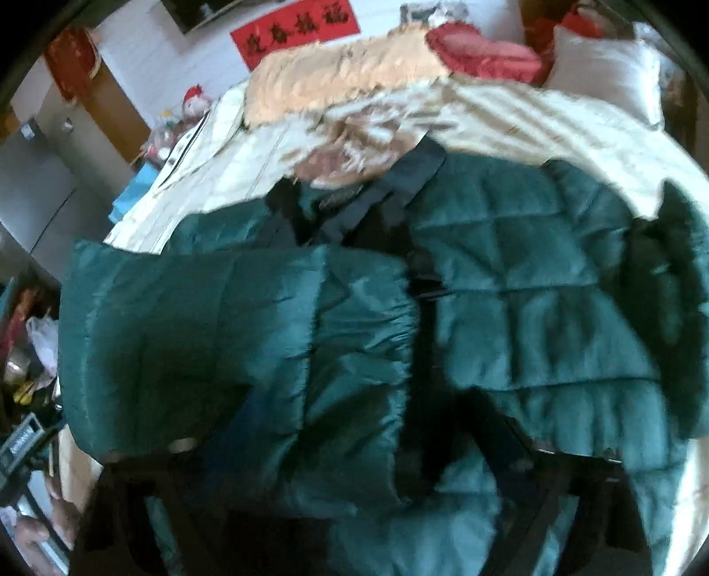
Input: Estimate how far from the lens the spot at (504, 425) is.
Output: Depth: 8 cm.
Input: what depth is the spot at (399, 174) at
Output: Roughly 18 cm.
Input: Give the range difference of the spot at (285, 194) relative to the spot at (443, 351).
Output: I'd say 10 cm.
Input: Estimate how far the spot at (285, 194) lies from the spot at (399, 174) in the physical scene.
Output: About 11 cm apart.
Input: Give me the difference in range between the spot at (385, 213) and the spot at (272, 317), the first being farther.
Output: The spot at (385, 213) is 6 cm farther back.
Input: Depth of the spot at (467, 443) from the viewer?
Output: It's 10 cm away.
Input: Give me the direct distance from the spot at (504, 425) to the spot at (272, 317).
Output: The distance is about 10 cm.
